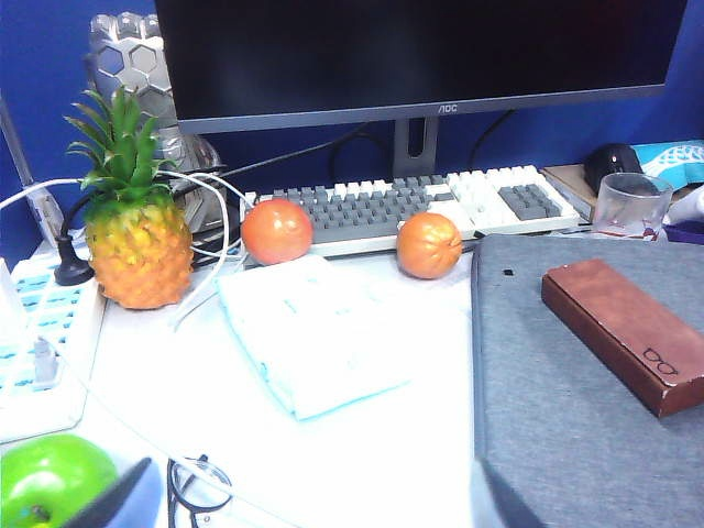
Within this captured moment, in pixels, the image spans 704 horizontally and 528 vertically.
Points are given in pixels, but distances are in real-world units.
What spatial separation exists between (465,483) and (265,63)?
447mm

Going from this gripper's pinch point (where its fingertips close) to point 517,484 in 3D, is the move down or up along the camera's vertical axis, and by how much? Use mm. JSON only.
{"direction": "down", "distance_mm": 106}

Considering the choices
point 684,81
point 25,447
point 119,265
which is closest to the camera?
point 25,447

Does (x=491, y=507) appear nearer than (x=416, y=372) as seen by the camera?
Yes

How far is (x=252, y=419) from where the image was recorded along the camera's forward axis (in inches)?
16.28

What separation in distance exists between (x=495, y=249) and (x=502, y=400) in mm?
235

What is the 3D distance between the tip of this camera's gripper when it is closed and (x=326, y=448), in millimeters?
310

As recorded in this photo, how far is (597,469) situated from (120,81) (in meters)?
0.589

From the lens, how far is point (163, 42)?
502mm

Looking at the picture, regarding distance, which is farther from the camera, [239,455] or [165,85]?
[165,85]

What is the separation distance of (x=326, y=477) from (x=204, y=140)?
0.425 metres

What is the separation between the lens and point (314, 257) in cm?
55.5

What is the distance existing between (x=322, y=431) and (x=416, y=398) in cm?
8.6

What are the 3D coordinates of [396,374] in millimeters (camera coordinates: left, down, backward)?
(-30, 93, -424)

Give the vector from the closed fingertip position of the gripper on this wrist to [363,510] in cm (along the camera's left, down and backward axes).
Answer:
(-1.1, 12.9, -24.7)

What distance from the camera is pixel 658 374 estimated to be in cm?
37.0

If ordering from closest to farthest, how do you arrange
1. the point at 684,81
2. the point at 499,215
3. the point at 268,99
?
the point at 268,99
the point at 499,215
the point at 684,81

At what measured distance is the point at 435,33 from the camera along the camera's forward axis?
0.562 metres

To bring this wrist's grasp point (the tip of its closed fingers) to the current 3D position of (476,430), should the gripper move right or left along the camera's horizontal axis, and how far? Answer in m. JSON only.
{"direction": "right", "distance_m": 0.096}

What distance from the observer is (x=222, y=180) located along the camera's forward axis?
576mm

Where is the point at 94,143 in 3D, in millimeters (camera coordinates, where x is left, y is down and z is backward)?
(252, -115, -474)

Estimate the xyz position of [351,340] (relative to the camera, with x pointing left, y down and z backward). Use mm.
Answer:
(9, 65, -433)

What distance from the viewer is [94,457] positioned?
32.5cm

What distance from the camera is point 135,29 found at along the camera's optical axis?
549 millimetres

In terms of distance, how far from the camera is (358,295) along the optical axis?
1.626 feet

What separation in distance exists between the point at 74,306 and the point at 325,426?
29.0 cm

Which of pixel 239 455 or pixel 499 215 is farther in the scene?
pixel 499 215
